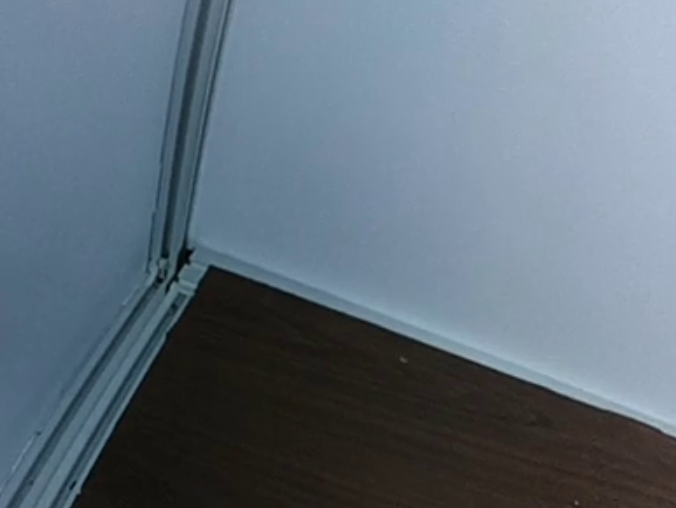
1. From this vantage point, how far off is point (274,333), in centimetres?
About 51.3cm.
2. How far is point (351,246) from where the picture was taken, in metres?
Maybe 0.560m.
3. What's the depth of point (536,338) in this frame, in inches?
Its depth is about 22.5in.
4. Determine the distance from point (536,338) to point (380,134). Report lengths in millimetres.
Roughly 260mm in a straight line.
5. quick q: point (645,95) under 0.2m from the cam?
No.
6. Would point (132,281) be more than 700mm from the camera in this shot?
No.
